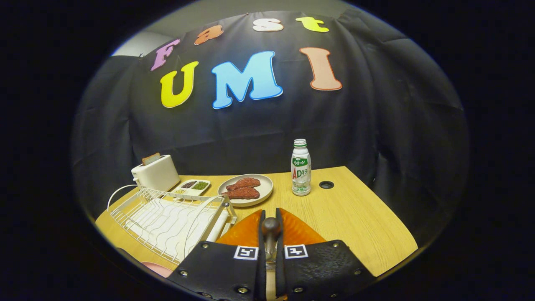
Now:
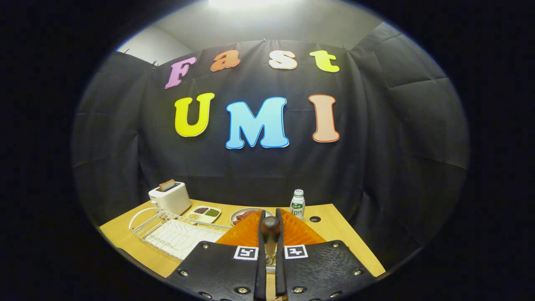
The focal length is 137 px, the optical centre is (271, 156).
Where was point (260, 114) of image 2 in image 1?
[247, 68]
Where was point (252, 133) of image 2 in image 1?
[240, 88]
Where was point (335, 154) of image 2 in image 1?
[340, 105]
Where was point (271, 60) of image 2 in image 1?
[256, 26]
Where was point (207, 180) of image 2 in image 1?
[196, 150]
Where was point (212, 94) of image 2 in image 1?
[196, 62]
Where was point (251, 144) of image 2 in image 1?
[240, 99]
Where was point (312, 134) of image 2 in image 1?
[309, 82]
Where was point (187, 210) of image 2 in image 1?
[174, 187]
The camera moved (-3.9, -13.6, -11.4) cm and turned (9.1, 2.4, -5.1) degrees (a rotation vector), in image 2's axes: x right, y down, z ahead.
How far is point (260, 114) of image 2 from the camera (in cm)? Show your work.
Match in image 1: (247, 68)
Lens distortion: too large to triangulate
Depth by eye ~ 68.3 cm
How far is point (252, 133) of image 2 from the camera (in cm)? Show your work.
Match in image 1: (240, 88)
Lens distortion: too large to triangulate
Depth by eye ~ 69.5 cm
